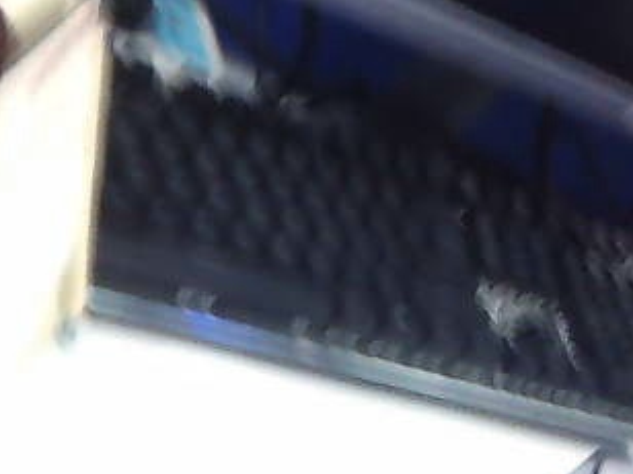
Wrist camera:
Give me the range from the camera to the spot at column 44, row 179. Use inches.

9.3 inches

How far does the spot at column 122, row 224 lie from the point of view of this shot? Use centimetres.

34.1 centimetres

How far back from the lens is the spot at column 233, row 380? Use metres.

0.375 metres

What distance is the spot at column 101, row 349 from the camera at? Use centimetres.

34.2 centimetres

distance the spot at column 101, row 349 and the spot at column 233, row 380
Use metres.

0.059 metres

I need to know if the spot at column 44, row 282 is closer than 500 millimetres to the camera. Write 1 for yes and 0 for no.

1

